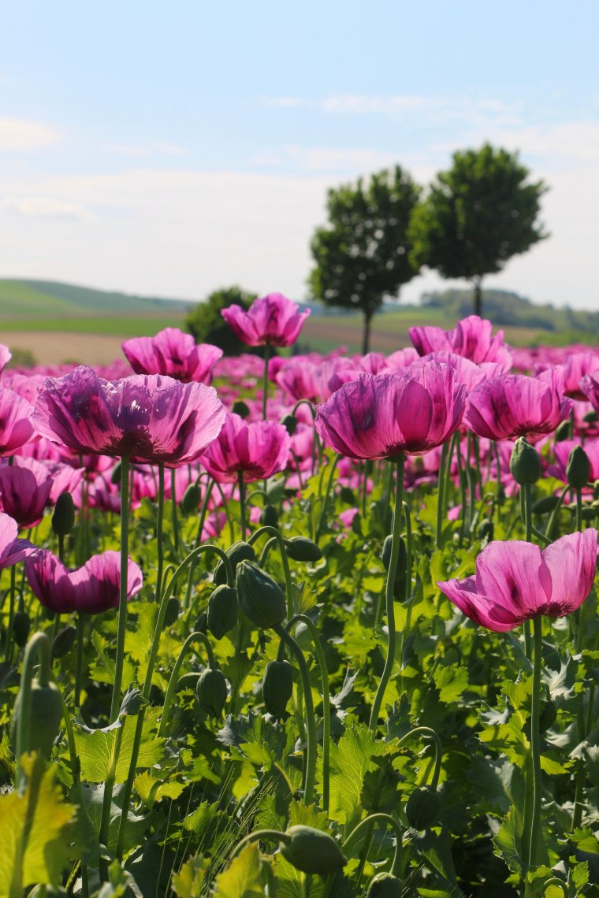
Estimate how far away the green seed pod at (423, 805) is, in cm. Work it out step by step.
Opposite edges: (422, 786), (422, 830)
Actual span ≈ 2.3 cm
Span in the image = 830 - 786 = 44 px
Focal length ≈ 2020 px
Distance from the camera = focal length * actual span / span in the image = 2020 * 2.3 / 44 = 105.6 cm
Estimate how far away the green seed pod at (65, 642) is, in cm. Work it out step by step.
Opposite edges: (70, 625), (56, 659)
Actual span ≈ 2.2 cm
Span in the image = sqrt((70 - 56)^2 + (659 - 625)^2) = 37 px
Distance from the camera = focal length * actual span / span in the image = 2020 * 2.2 / 37 = 120.1 cm
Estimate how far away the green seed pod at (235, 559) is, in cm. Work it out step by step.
Opposite edges: (213, 581), (253, 548)
Actual span ≈ 2.9 cm
Span in the image = sqrt((253 - 213)^2 + (581 - 548)^2) = 52 px
Distance from the camera = focal length * actual span / span in the image = 2020 * 2.9 / 52 = 112.7 cm
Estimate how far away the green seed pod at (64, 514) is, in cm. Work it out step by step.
Opposite edges: (66, 491), (61, 537)
Actual span ≈ 3.0 cm
Span in the image = sqrt((66 - 61)^2 + (537 - 491)^2) = 46 px
Distance from the camera = focal length * actual span / span in the image = 2020 * 3.0 / 46 = 131.7 cm
